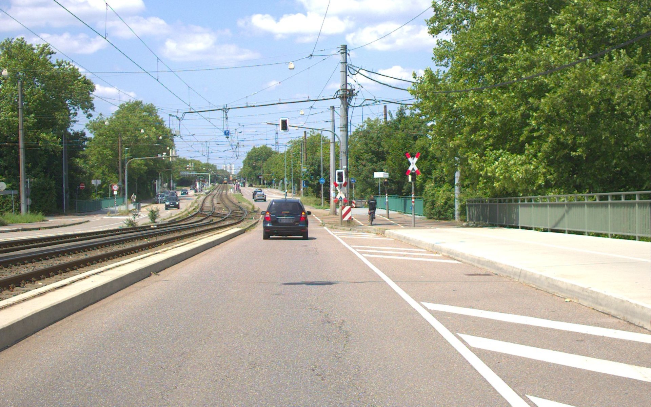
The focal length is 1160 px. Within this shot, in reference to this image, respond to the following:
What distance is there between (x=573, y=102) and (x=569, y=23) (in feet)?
12.3

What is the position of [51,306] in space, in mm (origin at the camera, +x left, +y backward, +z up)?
(3021, -12911, -1182)

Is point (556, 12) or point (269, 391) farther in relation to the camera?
point (556, 12)

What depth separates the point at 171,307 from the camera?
14907mm

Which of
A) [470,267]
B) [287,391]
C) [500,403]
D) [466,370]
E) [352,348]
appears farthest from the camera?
[470,267]

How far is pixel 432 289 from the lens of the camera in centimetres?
1800

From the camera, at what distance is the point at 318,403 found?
8.23 meters

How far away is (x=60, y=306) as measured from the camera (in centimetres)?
1306

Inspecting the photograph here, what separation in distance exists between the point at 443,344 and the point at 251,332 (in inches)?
84.5

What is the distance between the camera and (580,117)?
44.2 meters

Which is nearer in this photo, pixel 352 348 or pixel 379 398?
pixel 379 398

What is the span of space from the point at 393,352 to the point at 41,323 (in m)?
3.81

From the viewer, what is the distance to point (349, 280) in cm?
1990

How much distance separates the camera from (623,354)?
10753mm

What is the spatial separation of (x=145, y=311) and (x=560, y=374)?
6.42 m

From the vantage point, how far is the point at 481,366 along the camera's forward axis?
32.9ft

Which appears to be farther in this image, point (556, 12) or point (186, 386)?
point (556, 12)

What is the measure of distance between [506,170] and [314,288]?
2661cm

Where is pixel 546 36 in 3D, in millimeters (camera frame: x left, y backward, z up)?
(-10517, -54719, 7608)

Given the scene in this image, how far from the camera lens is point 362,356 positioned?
10.5m

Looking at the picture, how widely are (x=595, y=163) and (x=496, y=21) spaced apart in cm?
713

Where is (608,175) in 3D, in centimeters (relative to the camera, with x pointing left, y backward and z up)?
(-1195, -4876, 100)

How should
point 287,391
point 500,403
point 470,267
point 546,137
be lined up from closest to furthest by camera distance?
point 500,403, point 287,391, point 470,267, point 546,137
